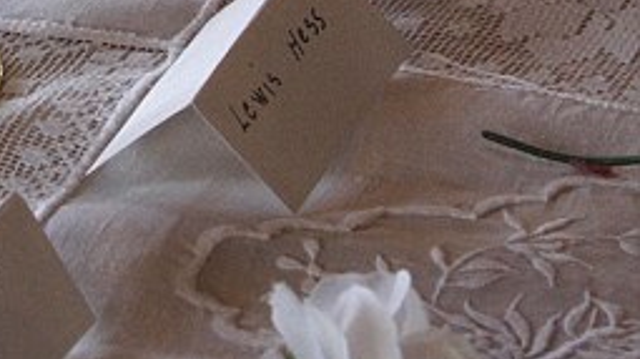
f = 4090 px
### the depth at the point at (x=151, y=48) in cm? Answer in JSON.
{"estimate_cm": 112.5}

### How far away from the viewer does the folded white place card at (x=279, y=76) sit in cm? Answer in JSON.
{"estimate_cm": 104.6}

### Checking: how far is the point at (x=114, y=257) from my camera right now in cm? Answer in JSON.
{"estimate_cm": 102.5}

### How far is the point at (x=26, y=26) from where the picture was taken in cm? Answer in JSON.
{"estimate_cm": 114.0}

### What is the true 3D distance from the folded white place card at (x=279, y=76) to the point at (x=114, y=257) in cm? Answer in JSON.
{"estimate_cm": 6.4}

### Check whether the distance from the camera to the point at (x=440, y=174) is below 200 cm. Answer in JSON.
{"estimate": true}

